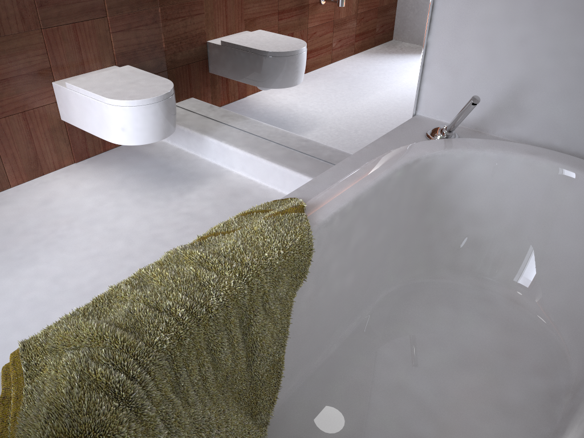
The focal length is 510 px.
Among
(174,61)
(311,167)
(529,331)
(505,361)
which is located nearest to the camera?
(505,361)

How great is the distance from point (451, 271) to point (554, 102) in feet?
2.03

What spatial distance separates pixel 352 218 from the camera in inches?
52.9

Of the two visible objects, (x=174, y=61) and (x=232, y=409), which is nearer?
(x=232, y=409)

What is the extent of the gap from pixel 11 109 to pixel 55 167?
0.34m

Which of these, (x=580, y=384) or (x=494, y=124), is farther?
(x=494, y=124)

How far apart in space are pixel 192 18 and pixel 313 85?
75cm

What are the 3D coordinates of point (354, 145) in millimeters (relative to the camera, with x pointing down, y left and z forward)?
(-307, -262, 2118)

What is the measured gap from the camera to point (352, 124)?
6.81 ft

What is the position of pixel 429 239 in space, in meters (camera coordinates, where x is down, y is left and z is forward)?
(0.07, -0.46, 1.67)

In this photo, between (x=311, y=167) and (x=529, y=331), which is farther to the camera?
(x=311, y=167)

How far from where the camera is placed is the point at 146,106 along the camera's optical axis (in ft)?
6.68

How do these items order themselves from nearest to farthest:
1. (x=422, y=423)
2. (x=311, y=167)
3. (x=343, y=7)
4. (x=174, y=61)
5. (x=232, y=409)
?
(x=232, y=409) → (x=422, y=423) → (x=343, y=7) → (x=311, y=167) → (x=174, y=61)

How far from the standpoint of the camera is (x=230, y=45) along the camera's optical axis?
7.64 ft

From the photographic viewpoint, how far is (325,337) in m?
1.41

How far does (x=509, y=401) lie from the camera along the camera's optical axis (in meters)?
1.30

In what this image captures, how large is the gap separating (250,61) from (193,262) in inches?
57.9

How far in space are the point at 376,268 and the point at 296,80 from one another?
3.25 ft

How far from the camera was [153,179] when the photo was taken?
2365mm

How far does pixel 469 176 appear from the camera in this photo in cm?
161

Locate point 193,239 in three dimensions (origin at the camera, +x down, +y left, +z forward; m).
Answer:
(0.08, 0.39, 1.98)

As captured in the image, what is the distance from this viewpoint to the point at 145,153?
8.48 ft

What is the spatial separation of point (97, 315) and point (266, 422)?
1.51 feet
